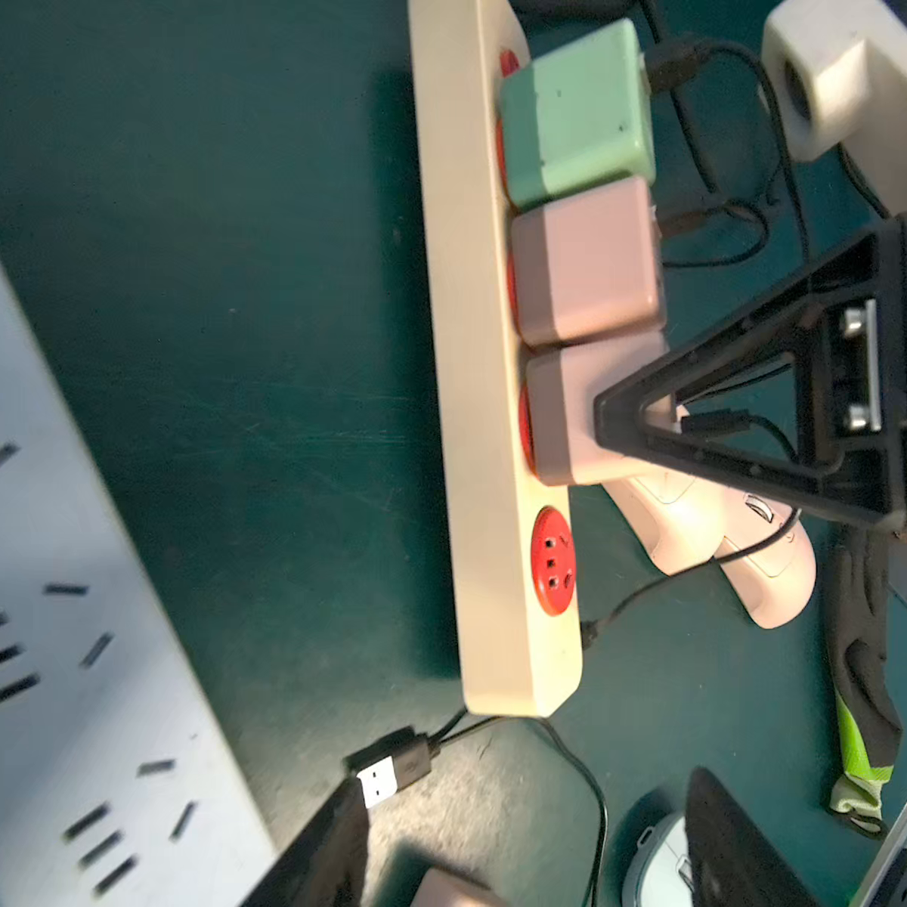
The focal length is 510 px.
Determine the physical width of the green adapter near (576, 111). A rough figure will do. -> 5 centimeters
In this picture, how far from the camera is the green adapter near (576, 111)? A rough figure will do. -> 15 centimeters
